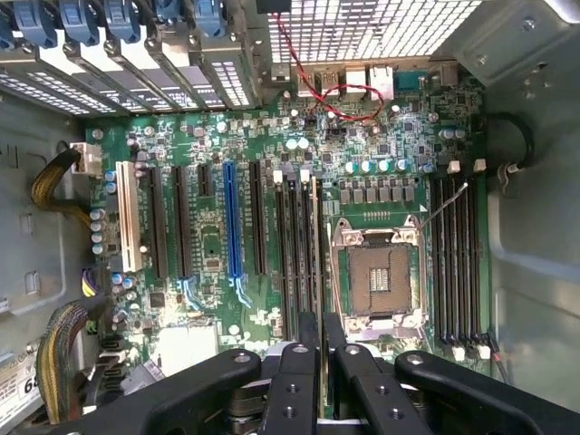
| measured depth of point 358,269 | 28.8 cm |
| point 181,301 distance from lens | 29.0 cm |
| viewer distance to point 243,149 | 28.5 cm |
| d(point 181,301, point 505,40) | 28.0 cm |
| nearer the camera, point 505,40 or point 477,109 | Point 505,40 |
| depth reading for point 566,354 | 22.2 cm |
